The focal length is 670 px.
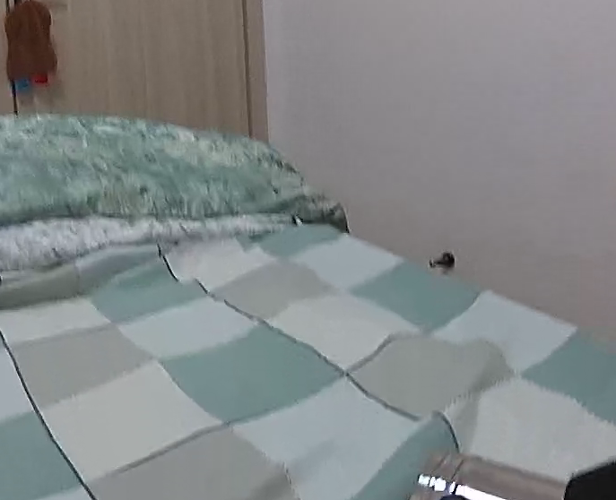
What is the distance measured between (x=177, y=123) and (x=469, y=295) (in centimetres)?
167.8

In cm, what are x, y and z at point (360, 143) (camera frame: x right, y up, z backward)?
(16.5, 32.6, -203.6)

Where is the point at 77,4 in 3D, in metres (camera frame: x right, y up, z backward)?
(-0.655, 0.746, -1.817)

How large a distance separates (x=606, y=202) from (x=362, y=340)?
3.788 ft

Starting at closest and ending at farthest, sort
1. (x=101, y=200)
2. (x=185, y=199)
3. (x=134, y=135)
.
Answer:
(x=101, y=200) → (x=185, y=199) → (x=134, y=135)

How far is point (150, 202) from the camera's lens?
0.764m

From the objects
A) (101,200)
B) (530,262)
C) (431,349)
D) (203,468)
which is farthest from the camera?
(530,262)

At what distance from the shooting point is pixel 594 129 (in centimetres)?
142.9

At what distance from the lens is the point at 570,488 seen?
0.195 metres

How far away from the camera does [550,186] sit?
1.557m

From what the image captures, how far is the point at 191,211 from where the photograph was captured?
786 millimetres

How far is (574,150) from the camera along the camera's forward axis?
1.485 m

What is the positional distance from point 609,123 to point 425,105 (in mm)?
560

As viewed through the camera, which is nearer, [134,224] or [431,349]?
[431,349]

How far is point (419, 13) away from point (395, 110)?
0.295 metres

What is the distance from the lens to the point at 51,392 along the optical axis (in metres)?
0.448

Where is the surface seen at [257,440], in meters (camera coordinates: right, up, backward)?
(-0.029, -0.114, -0.392)

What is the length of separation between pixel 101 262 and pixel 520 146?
122.1cm

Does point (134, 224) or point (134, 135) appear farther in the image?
point (134, 135)

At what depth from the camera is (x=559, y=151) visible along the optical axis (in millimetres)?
1516

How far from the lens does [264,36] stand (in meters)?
2.251

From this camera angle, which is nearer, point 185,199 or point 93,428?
point 93,428

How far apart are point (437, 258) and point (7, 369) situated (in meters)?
1.535
